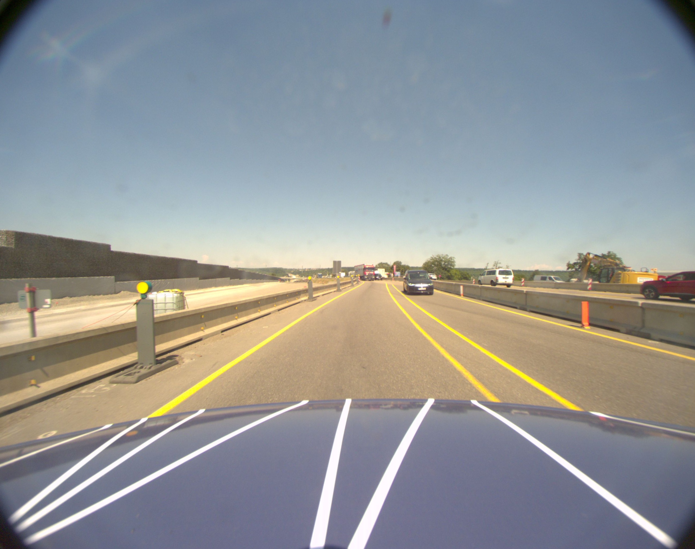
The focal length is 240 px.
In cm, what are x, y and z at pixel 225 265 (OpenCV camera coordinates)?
(-2952, -287, 5837)

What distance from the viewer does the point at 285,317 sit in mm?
9826

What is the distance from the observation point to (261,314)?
9.22m

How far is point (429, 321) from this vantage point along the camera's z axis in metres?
8.35

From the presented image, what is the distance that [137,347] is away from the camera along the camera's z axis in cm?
432

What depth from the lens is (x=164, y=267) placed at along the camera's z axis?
3223cm

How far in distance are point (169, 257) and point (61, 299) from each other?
1631cm

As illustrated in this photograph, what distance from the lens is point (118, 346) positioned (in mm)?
4114

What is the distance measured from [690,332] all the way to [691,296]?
11641 mm

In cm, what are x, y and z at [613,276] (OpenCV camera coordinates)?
(2710, -5, 2501)

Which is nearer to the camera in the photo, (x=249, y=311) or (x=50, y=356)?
(x=50, y=356)

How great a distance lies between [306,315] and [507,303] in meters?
8.84

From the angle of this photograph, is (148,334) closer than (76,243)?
Yes

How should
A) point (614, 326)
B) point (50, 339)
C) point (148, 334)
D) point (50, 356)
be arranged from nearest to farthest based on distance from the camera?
point (50, 356)
point (148, 334)
point (614, 326)
point (50, 339)

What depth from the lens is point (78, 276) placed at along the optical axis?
19.6m

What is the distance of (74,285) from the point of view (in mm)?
18987

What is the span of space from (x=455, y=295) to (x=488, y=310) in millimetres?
5820

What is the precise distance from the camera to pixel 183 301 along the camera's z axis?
31.7ft

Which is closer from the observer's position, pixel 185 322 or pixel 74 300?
pixel 185 322

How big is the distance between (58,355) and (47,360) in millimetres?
102

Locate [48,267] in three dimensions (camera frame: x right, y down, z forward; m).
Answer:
(-21.25, -0.66, 17.26)

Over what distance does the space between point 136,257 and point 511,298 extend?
34221mm

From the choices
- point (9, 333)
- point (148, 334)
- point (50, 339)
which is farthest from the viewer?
point (9, 333)
